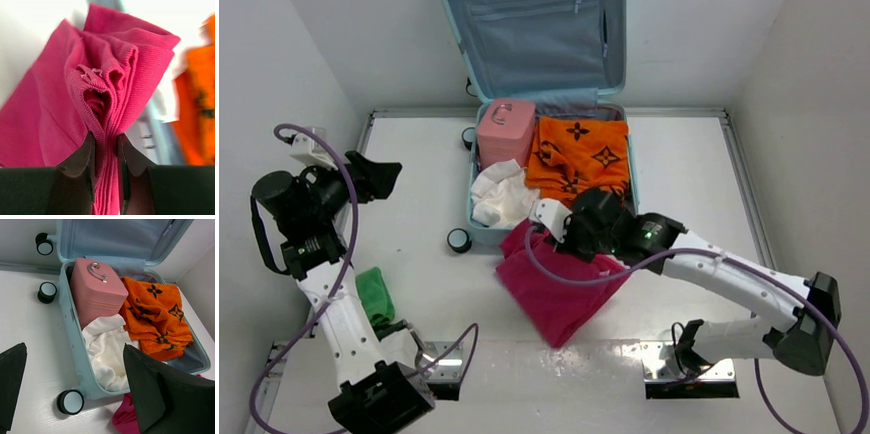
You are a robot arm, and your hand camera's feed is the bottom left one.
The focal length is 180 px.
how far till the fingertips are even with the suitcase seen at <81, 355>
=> 13.8 cm
